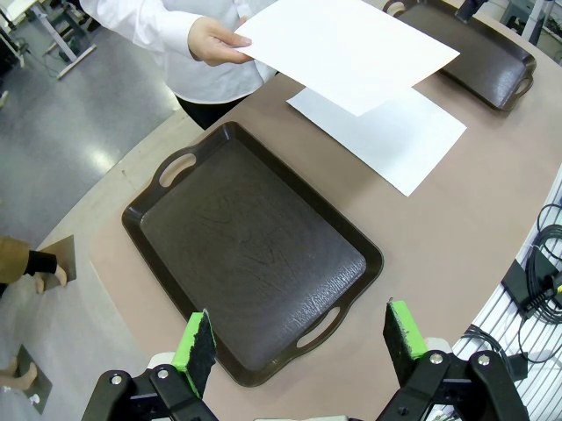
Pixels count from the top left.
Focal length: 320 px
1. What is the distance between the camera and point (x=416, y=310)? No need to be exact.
44 cm.
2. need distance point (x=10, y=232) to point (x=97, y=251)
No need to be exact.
197 cm.
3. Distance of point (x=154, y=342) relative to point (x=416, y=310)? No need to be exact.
43 cm.
